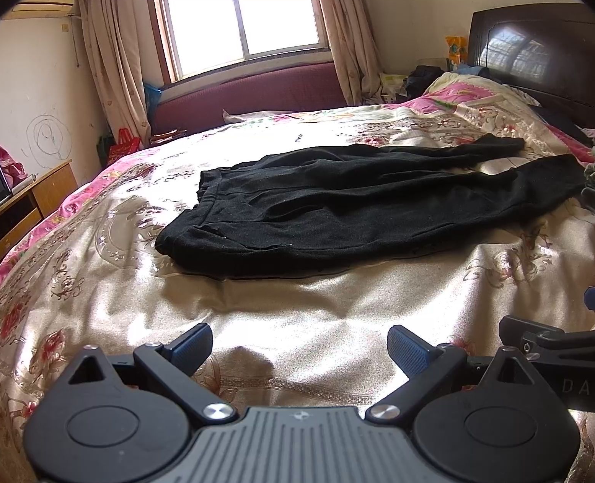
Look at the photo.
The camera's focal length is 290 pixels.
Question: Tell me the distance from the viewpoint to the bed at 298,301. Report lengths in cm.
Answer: 25 cm

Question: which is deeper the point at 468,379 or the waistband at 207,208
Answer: The waistband at 207,208

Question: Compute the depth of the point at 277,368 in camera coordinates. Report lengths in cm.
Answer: 17 cm

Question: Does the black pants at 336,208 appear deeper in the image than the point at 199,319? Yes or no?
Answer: Yes

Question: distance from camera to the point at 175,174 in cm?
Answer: 71 cm

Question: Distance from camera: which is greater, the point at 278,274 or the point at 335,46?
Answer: The point at 335,46

